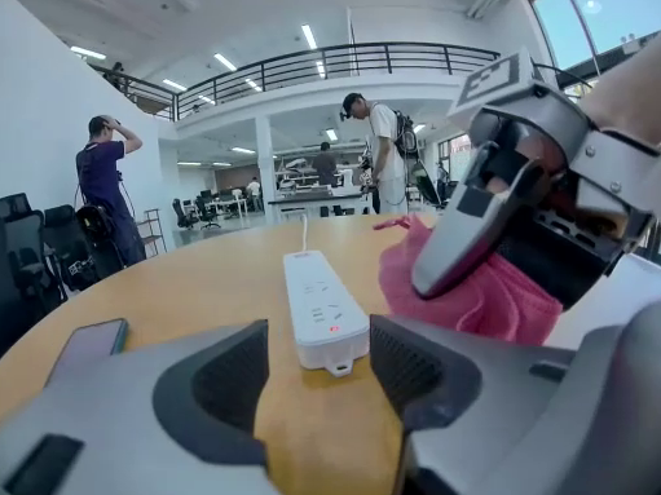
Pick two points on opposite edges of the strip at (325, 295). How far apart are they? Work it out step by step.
Physical span ≈ 5.1 cm
Edges: (289, 302), (349, 292)
Span in the image = √((349 - 289)² + (302 - 292)²) = 61 px
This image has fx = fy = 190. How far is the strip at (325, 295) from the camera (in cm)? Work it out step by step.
Depth = focal length × physical span / span in the image = 190 × 5.1 / 61 = 15.9 cm
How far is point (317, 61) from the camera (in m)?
2.976
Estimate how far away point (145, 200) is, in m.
1.775
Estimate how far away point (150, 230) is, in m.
1.794
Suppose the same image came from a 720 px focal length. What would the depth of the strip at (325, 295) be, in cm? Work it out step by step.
Depth = focal length × physical span / span in the image = 720 × 5.1 / 61 = 60.2 cm
